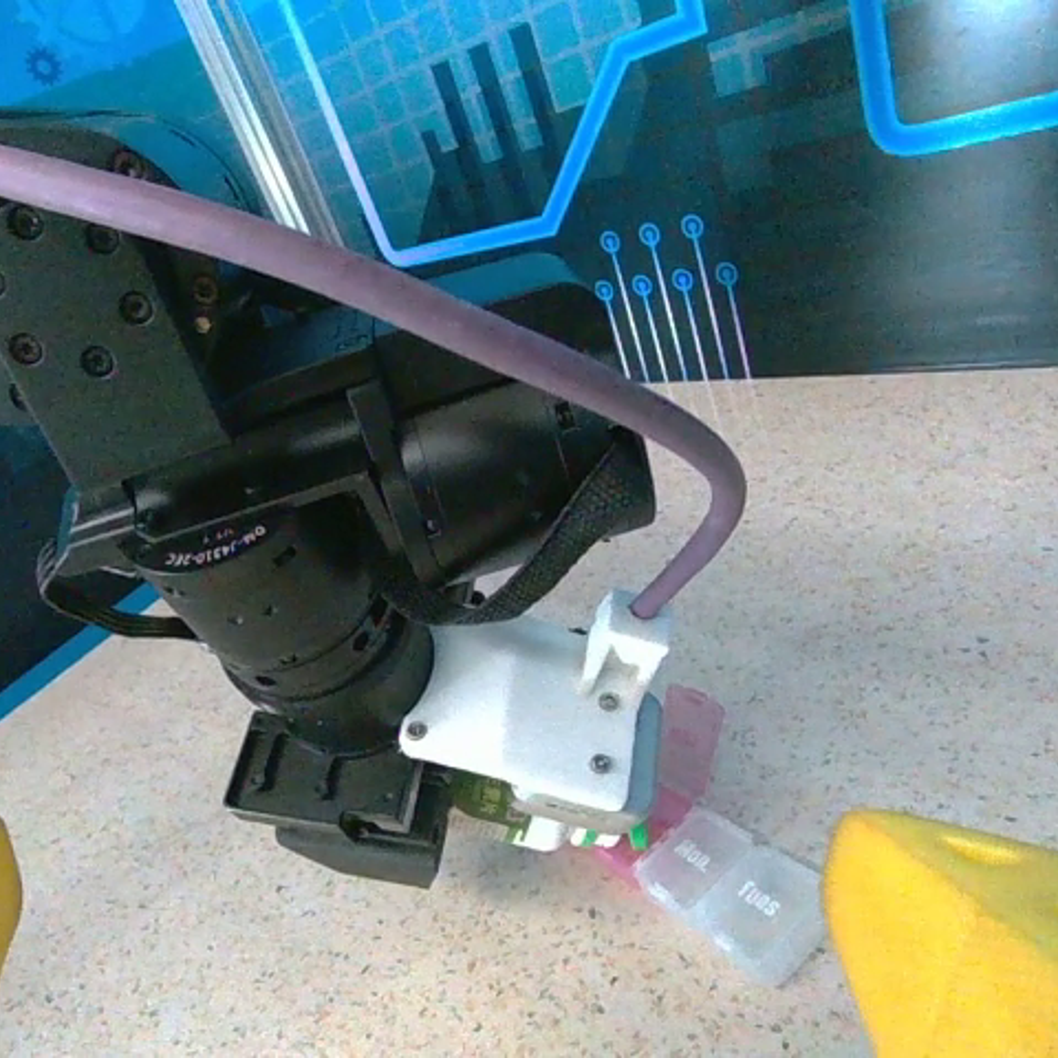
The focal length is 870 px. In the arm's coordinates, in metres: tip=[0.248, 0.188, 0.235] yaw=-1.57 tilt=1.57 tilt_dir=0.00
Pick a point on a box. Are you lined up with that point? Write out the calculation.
Box: pixel (732, 882)
Going straight down, the gripper lands: below the picture
Error right in the picture: about 0.040 m
Error up in the picture: about 0.149 m
Picture right, in the arm's axes = (cos(yaw), sin(yaw)) = (cos(-1.57), sin(-1.57)) = (0.001, -1.000)
Picture up, in the arm's axes = (-sin(yaw), cos(yaw)) = (1.000, 0.001)
Move = error right * picture right + error up * picture up = 0.040 * (0.001, -1.000) + 0.149 * (1.000, 0.001) = (0.149, -0.040) m
Goal = tip + move = (0.248, 0.188) + (0.149, -0.040) = (0.397, 0.148) m
Length of the move = sqrt(0.149^2 + (-0.040)^2) = 0.154 m
Lined up (within 0.02 m)? 0.154 >= 0.02, so no
